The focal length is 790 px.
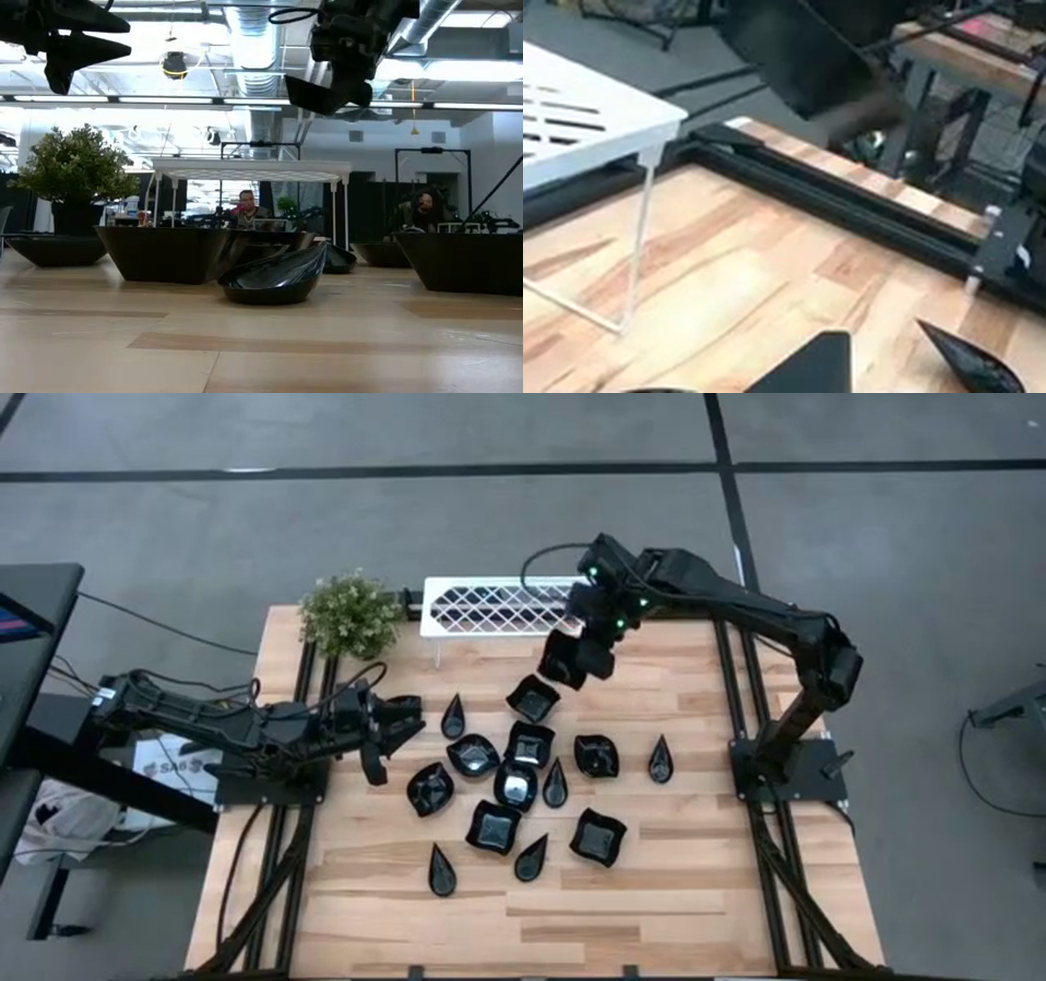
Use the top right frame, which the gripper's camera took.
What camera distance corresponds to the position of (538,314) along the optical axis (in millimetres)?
535

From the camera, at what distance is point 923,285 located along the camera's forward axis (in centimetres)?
70.6

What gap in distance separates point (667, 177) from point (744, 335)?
260 mm

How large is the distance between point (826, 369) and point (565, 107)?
0.388 meters

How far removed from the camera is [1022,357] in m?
0.627

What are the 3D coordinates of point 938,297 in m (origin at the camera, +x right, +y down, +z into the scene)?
(0.139, 0.091, 0.692)

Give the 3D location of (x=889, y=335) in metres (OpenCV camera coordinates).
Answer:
(0.084, 0.110, 0.611)

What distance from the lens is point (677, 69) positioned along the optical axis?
13.340 feet

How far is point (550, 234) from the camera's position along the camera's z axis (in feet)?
2.068

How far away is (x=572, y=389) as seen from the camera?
474 mm

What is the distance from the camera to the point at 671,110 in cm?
47.6

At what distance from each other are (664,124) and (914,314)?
0.978ft

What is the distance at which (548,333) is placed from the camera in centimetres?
51.7

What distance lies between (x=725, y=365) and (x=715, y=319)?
0.053m

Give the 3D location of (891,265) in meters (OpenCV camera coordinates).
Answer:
(0.102, 0.065, 0.728)

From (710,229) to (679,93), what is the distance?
309.3cm

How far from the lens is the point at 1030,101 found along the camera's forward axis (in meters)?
1.871
